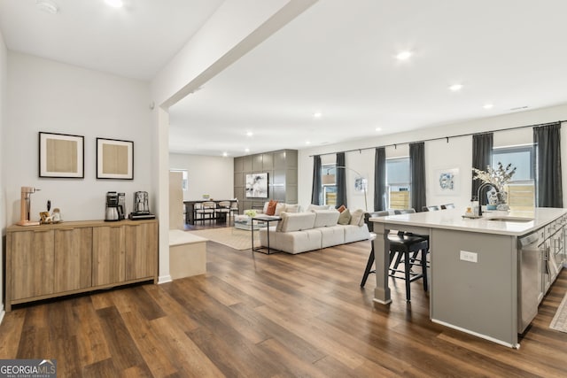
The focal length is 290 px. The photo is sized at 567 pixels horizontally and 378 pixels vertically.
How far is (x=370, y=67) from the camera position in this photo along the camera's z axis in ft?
11.7

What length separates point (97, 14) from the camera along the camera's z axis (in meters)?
2.57

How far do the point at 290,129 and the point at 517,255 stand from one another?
5.67 m

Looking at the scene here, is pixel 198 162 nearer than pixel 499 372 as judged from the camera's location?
No

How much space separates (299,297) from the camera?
333 centimetres

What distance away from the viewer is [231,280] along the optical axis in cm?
394

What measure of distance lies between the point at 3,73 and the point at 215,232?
5.94m

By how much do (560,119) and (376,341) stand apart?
568 centimetres

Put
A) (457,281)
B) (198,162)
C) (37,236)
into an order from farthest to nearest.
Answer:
(198,162)
(37,236)
(457,281)

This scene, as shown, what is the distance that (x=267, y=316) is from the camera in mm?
2818

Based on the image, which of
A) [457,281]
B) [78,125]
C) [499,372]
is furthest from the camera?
[78,125]

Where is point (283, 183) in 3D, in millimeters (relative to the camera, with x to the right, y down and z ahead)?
(17, -198, 10688)

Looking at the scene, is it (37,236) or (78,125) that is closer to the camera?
(37,236)

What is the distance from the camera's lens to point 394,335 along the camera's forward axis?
244cm

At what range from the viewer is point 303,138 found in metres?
8.52

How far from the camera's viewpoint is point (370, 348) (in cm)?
223

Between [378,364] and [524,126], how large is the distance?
19.3ft

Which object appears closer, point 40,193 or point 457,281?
point 457,281

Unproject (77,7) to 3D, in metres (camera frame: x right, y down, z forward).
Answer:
(-1.78, -1.57, 2.47)

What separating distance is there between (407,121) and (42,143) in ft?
21.2

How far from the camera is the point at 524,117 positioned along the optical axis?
5605mm

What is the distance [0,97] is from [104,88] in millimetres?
1160

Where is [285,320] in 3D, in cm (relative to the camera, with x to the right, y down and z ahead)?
(2, 125, 272)
